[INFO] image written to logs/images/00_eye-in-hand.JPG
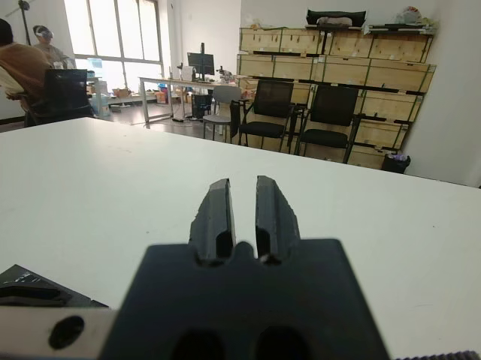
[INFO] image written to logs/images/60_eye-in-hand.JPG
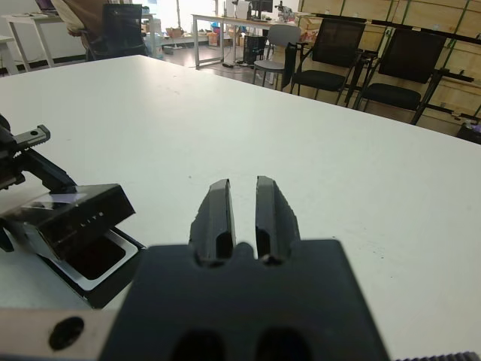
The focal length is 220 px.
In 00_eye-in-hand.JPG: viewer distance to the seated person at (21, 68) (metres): 1.7
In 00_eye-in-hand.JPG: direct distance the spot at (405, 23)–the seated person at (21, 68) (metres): 3.4
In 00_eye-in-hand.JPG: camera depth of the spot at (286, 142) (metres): 2.6
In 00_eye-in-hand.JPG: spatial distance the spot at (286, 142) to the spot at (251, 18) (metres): 1.7
